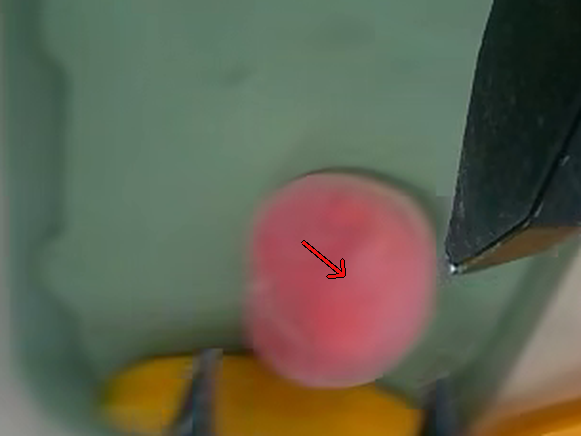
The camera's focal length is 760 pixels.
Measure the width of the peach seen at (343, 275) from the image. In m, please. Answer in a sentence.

To fit around the peach seen at (343, 275), the fingers should spread 0.058 meters.

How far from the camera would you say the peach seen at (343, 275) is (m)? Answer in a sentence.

The peach seen at (343, 275) is at a depth of 0.226 meters.

